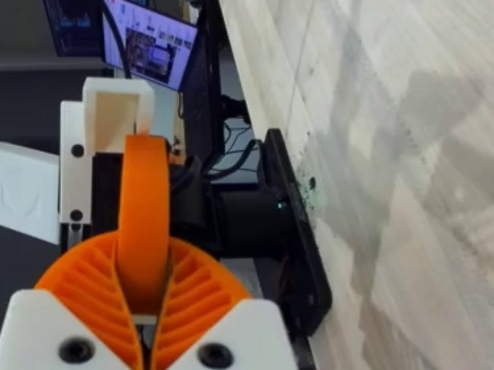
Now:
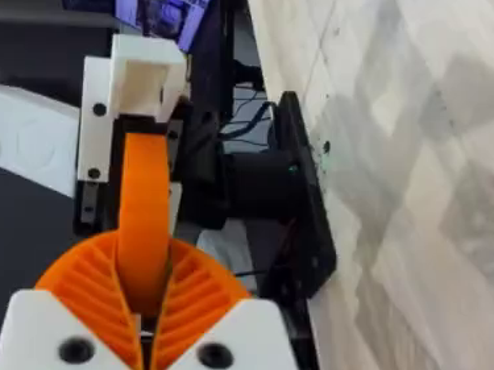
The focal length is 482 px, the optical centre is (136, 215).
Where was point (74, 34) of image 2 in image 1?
[66, 81]
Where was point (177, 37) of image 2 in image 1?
[167, 77]
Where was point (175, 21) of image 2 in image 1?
[164, 62]
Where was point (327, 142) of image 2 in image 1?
[312, 178]
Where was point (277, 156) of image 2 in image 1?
[266, 193]
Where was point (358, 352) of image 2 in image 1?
out of view
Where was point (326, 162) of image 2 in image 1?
[313, 198]
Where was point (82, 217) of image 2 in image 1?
hidden
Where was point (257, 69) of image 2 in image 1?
[243, 104]
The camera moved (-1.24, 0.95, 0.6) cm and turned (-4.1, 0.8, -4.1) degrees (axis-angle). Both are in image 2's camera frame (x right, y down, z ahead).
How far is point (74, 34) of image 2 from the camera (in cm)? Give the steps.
Match in image 1: (66, 81)
Lens distortion: small
Corrected for the turn = (66, 81) rotated by (4.1, -0.8, 4.1) degrees = (69, 38)
Parallax in x = 69 - 74 = -5 px, too small to triangulate
Depth ≈ 316.2 cm
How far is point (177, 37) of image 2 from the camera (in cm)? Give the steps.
Match in image 1: (167, 77)
Lens distortion: small
Corrected for the turn = (167, 77) rotated by (4.1, -0.8, 4.1) degrees = (172, 41)
Parallax in x = 172 - 177 = -5 px, too small to triangulate
Depth ≈ 103.3 cm
